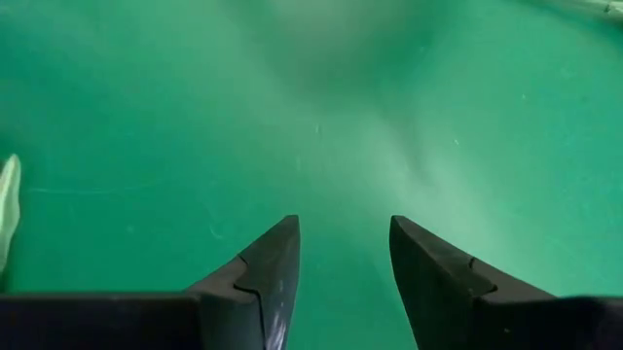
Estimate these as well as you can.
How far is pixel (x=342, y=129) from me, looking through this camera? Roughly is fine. 0.20 m
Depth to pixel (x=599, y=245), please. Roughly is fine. 0.16 m
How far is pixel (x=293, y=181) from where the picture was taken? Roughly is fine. 0.20 m
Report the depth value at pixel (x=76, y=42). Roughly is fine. 0.26 m
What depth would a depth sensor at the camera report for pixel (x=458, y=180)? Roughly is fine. 0.18 m
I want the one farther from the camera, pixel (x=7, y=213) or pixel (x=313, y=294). pixel (x=7, y=213)
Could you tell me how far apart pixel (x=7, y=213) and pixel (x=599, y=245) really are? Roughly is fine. 0.37 m
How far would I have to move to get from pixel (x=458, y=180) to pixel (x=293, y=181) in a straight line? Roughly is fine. 0.10 m
